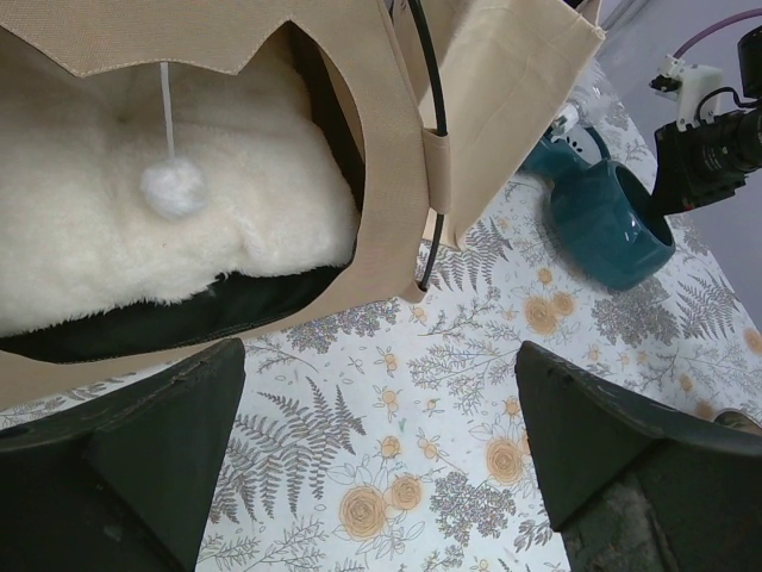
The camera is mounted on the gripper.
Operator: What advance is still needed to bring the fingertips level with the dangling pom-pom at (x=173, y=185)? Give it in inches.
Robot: 6.0 inches more.
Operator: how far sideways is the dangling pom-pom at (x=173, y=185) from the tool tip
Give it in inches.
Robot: About 5.1 inches to the left, I think.
